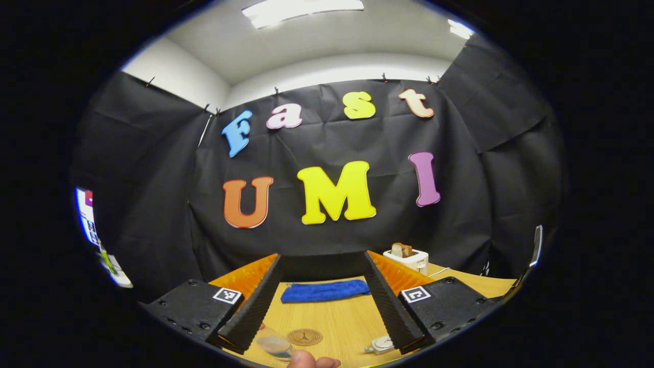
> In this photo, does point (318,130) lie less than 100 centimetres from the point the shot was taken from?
Yep
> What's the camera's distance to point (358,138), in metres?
0.756 metres
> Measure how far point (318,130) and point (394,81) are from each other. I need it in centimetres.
73.5 centimetres
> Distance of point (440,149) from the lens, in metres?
0.703 metres
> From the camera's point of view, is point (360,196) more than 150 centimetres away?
Nope
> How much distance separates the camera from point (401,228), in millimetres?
649 millimetres
